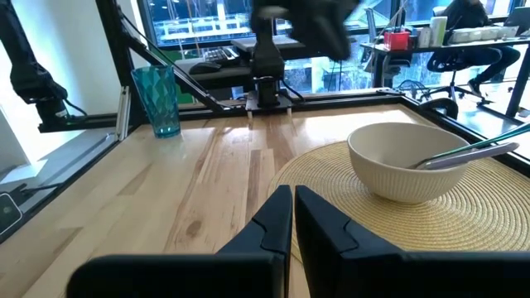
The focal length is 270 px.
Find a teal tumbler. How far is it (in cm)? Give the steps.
Pixel: (153, 78)
Edges: (150, 66), (170, 136)
Apparent span = √((170 - 150)² + (136 - 66)²) = 73 px
Actual span ≈ 16.2 cm
Depth = focal length × actual span / apparent span = 270 × 16.2 / 73 = 59.9 cm
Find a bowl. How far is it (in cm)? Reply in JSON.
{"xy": [389, 146], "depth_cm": 41.4}
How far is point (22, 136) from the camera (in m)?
2.52
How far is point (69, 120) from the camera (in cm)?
76.0
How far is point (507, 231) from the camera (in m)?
0.30
